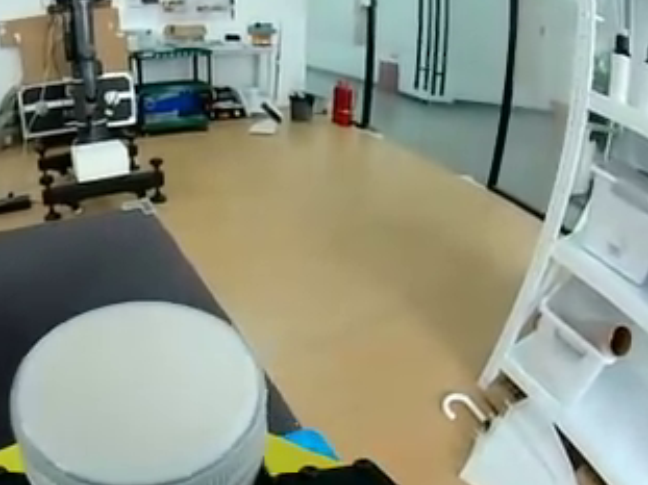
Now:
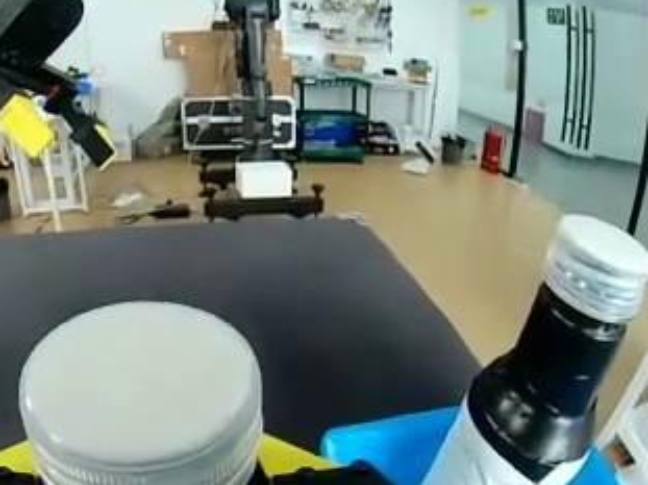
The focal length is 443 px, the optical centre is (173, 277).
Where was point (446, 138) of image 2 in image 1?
[294, 96]
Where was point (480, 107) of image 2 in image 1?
[329, 63]
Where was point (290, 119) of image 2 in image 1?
[129, 95]
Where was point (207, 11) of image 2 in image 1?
out of view
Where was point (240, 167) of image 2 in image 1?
[75, 151]
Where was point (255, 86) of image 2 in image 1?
[84, 67]
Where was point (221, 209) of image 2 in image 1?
[60, 196]
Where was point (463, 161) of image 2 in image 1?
[313, 117]
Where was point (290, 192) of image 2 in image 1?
[129, 169]
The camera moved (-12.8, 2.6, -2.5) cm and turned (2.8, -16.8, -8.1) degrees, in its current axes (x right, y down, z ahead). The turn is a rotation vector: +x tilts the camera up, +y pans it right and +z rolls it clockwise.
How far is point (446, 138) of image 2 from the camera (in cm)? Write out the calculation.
Match in image 1: (294, 96)
Lens distortion: too large to triangulate
Depth by eye: about 346.7 cm
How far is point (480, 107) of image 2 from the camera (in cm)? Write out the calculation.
Match in image 1: (329, 63)
Lens distortion: too large to triangulate
Depth by eye: about 343.6 cm
